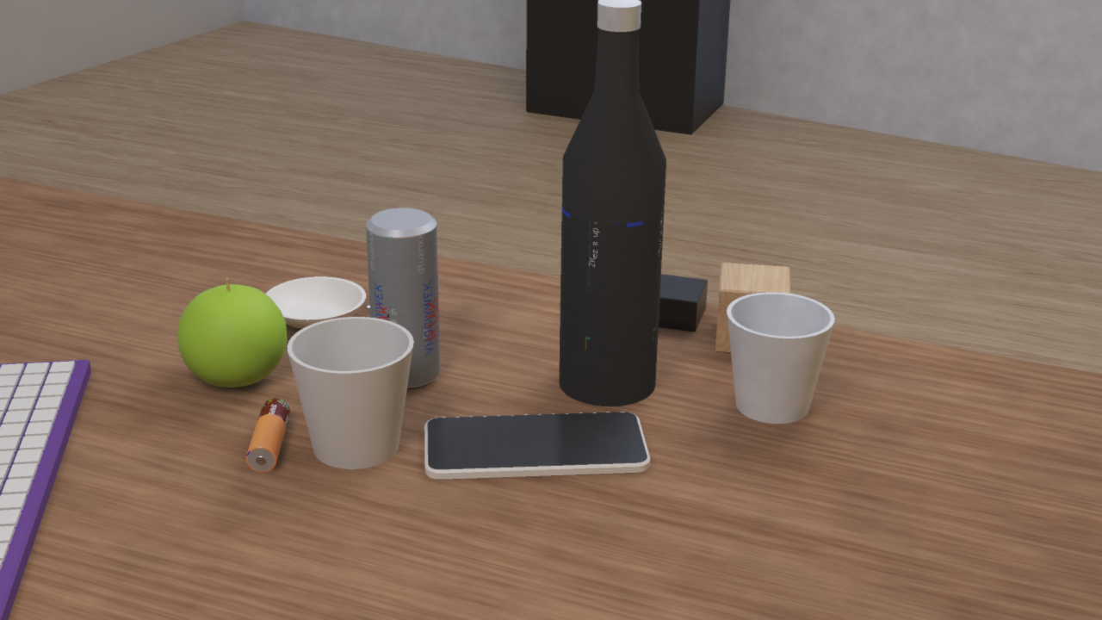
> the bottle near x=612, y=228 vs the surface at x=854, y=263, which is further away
surface at x=854, y=263
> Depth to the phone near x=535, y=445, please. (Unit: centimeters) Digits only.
102
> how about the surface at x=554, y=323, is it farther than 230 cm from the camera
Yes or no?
No
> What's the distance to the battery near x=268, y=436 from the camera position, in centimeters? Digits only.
100
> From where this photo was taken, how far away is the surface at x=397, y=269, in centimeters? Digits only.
106
